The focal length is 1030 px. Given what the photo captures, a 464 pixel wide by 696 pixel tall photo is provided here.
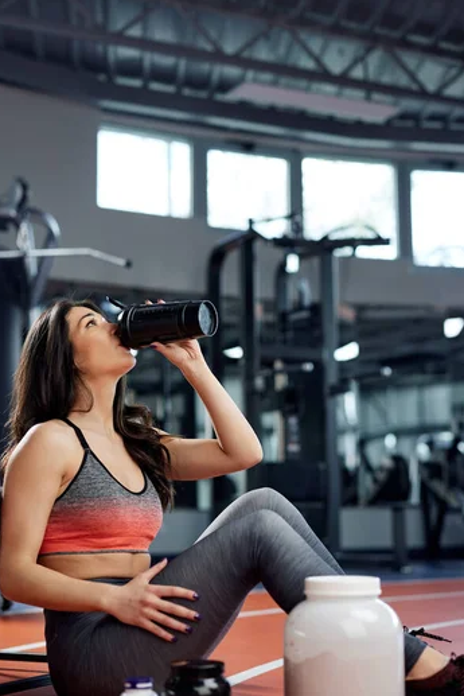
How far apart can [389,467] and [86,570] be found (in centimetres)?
621

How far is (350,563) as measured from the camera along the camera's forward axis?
7.43 metres

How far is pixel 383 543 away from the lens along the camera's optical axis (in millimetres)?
9915

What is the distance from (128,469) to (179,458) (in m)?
0.23

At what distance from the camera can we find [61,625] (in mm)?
2185

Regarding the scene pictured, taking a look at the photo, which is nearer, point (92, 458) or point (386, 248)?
point (92, 458)

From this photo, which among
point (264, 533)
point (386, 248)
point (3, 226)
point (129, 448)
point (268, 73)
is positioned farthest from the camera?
point (386, 248)

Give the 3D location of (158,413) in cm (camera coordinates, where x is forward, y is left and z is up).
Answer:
(998, 72, -64)

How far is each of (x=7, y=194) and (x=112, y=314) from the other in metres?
1.19

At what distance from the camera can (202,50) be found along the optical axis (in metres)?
7.92

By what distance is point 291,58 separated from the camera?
8711 mm

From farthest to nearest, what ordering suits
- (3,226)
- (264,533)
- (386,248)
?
(386,248) > (3,226) > (264,533)

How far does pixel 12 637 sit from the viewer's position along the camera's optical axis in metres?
3.79

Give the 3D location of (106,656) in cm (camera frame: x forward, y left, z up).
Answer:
(208, 25, -62)

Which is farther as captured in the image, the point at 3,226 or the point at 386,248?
the point at 386,248

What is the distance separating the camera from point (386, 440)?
11247 mm

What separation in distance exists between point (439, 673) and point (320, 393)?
5.39 meters

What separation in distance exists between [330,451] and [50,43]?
3.96 m

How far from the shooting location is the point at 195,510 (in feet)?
29.8

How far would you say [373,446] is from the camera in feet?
37.1

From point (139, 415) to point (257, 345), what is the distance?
4.55 metres

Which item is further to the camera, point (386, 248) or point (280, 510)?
point (386, 248)

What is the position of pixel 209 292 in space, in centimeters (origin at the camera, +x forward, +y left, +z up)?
(775, 17, 41)
